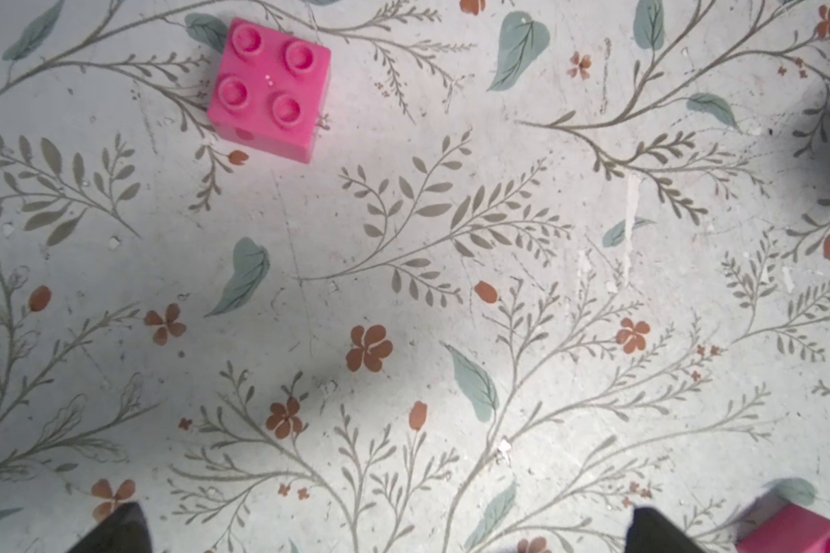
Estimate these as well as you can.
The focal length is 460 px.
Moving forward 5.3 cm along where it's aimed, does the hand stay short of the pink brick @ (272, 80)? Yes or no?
yes

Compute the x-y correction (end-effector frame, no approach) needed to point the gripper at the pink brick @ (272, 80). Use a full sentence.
The end effector points straight at the pink brick @ (272, 80) after shifting 4.0 cm left and 7.3 cm up.

